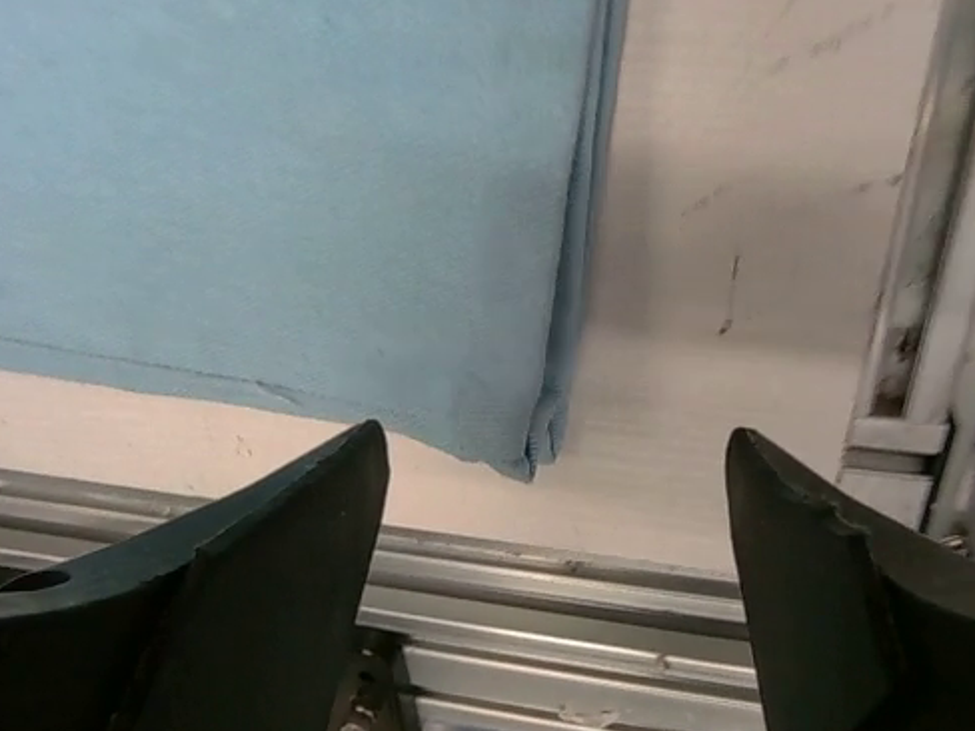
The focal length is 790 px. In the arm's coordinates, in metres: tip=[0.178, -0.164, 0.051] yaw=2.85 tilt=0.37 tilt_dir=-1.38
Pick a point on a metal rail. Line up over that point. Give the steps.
Metal rail: at (548, 594)
Going straight down, the gripper lands at: (593, 324)
Gap right in the image ≈ -0.014 m
Gap up in the image ≈ -0.100 m
Image right, in the arm's axes = (cos(yaw), sin(yaw)) = (cos(2.85), sin(2.85)) = (-0.958, 0.287)
Image up, in the arm's axes = (-sin(yaw), cos(yaw)) = (-0.287, -0.958)
Move = gap right · image right + gap up · image up = -0.014 · (-0.958, 0.287) + (-0.100) · (-0.287, -0.958) = (0.042, 0.092) m
New position = tip + move = (0.178, -0.164) + (0.042, 0.092) = (0.220, -0.072) m
Length of the move = √(0.042² + 0.092²) = 0.101 m
Lined up before moving (within 0.02 m)? 0.101 ≥ 0.02, so no
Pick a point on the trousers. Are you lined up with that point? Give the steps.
Trousers: at (248, 126)
Going straight down, the gripper lands at: (593, 324)
Gap right in the image ≈ -0.075 m
Gap up in the image ≈ 0.047 m
Image right, in the arm's axes = (cos(yaw), sin(yaw)) = (cos(2.85), sin(2.85)) = (-0.958, 0.287)
Image up, in the arm's axes = (-sin(yaw), cos(yaw)) = (-0.287, -0.958)
Move = gap right · image right + gap up · image up = -0.075 · (-0.958, 0.287) + 0.047 · (-0.287, -0.958) = (0.058, -0.067) m
New position = tip + move = (0.178, -0.164) + (0.058, -0.067) = (0.236, -0.231) m
Length of the move = √(0.058² + (-0.067)²) = 0.089 m
Lined up (within 0.02 m)? 0.089 ≥ 0.02, so no
